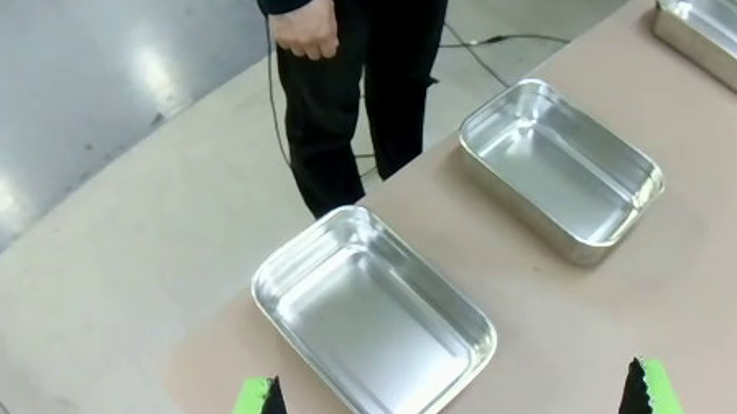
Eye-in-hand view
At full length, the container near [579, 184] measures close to 0.188 m.
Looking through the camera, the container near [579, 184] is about 0.593 m away.
